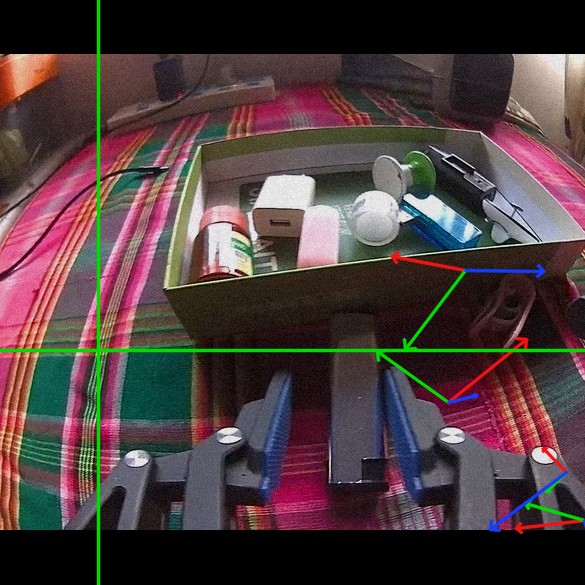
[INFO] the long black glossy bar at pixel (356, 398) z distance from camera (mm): 108
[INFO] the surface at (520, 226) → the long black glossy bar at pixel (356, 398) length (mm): 144
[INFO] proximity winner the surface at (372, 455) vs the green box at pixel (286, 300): surface at (372, 455)
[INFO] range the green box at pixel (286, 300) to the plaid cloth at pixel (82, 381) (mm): 117
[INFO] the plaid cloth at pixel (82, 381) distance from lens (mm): 133
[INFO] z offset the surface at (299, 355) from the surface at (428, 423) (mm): 59
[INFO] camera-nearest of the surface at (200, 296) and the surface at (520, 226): surface at (200, 296)
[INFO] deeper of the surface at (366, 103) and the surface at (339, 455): surface at (366, 103)
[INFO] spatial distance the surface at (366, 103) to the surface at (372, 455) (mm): 427
